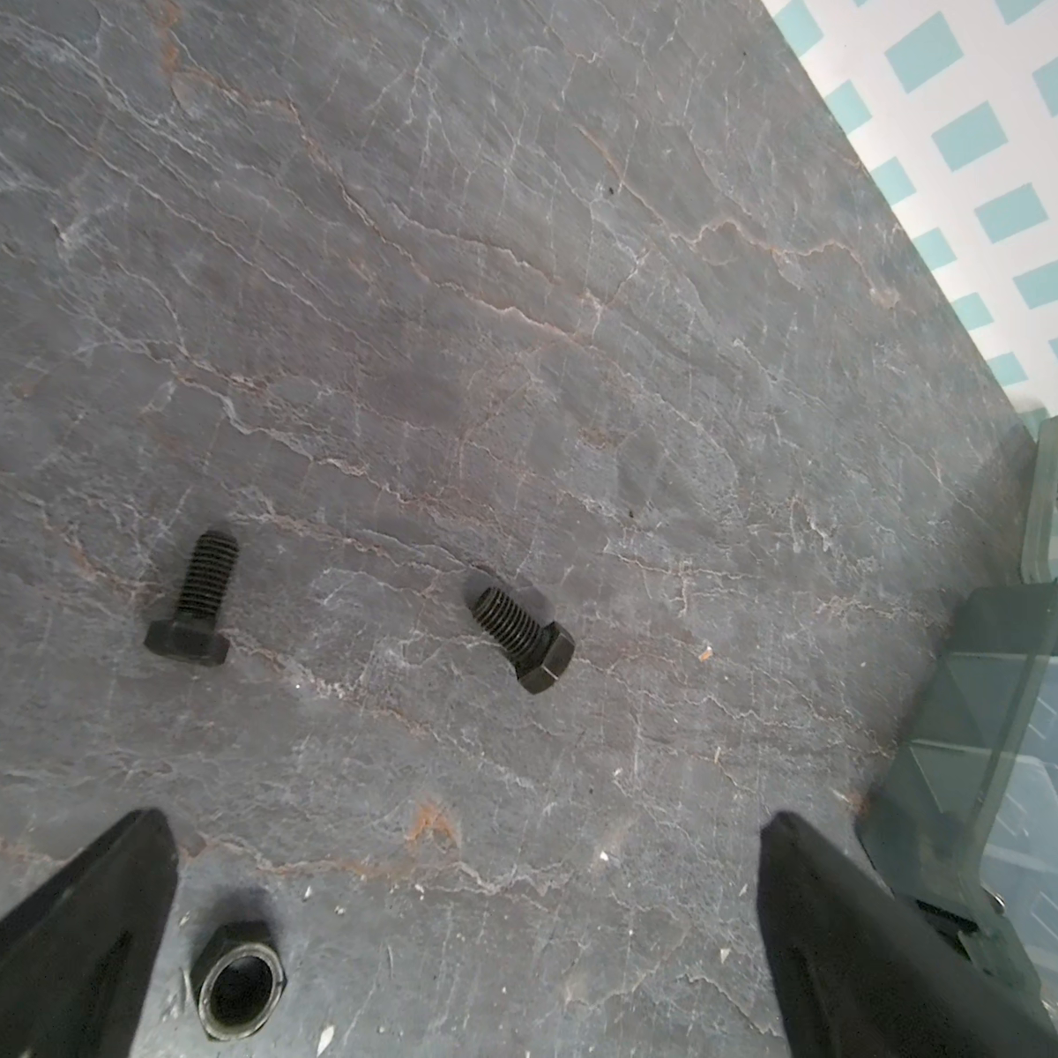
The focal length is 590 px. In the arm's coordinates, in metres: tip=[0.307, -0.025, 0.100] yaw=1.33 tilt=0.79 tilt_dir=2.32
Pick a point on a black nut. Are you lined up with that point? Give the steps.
Black nut: at (241, 981)
Spot straight below the gripper: (300, 746)
Error right in the image ≈ -0.013 m
Error up in the image ≈ -0.055 m
Image right, in the arm's axes = (cos(yaw), sin(yaw)) = (cos(1.33), sin(1.33)) = (0.238, 0.971)
Image up, in the arm's axes = (-sin(yaw), cos(yaw)) = (-0.971, 0.238)
Move = error right * image right + error up * image up = -0.013 * (0.238, 0.971) + (-0.055) * (-0.971, 0.238) = (0.050, -0.026) m
New position = tip + move = (0.307, -0.025) + (0.050, -0.026) = (0.357, -0.051) m
Length of the move = sqrt(0.050^2 + (-0.026)^2) = 0.056 m
Lined up (within 0.02 m)? 0.056 >= 0.02, so no
